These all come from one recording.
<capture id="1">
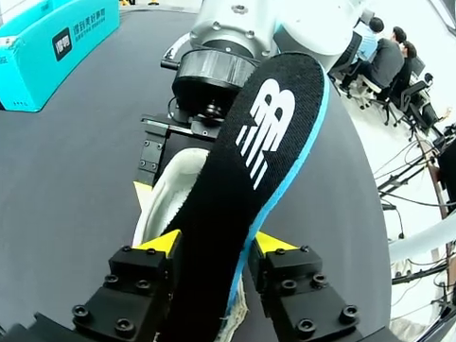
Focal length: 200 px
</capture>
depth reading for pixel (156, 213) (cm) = 14.7
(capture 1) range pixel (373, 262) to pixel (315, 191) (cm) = 18.0
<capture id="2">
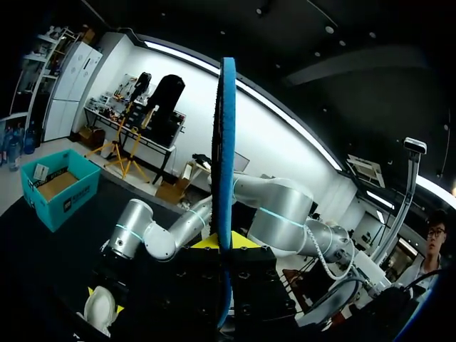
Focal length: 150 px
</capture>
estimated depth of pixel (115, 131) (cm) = 261.4
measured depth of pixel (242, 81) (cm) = 253.9
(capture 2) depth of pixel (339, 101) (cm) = 226.6
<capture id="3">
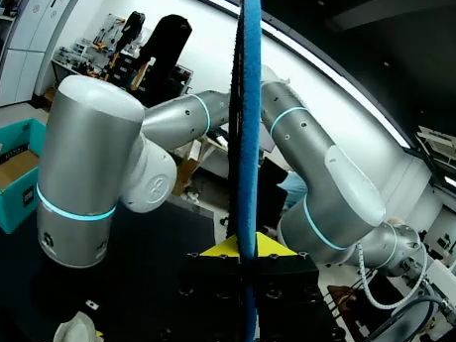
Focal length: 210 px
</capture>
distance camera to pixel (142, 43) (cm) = 257.6
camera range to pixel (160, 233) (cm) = 76.0
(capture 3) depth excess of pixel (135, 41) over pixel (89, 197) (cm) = 235.6
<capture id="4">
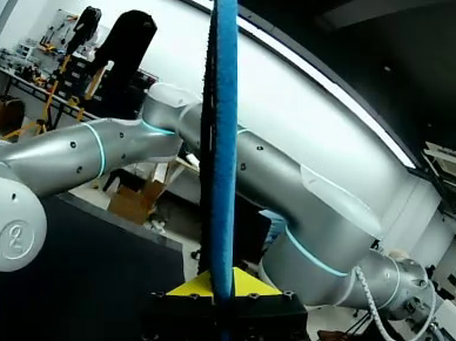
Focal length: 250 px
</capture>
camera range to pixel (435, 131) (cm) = 337.6
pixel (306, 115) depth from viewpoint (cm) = 341.9
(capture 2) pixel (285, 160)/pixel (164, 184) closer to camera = pixel (164, 184)
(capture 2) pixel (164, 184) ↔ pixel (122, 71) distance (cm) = 290.0
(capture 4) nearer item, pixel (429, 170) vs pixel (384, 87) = pixel (384, 87)
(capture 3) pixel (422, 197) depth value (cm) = 355.5
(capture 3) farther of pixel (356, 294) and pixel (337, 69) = pixel (337, 69)
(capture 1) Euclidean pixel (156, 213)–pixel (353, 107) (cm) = 268.9
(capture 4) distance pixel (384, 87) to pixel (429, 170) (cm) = 199.6
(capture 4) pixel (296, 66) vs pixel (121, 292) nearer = pixel (121, 292)
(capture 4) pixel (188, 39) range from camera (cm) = 282.7
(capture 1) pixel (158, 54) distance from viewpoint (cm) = 37.9
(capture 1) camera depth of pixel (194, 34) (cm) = 17.7
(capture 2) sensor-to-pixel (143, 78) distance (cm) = 186.5
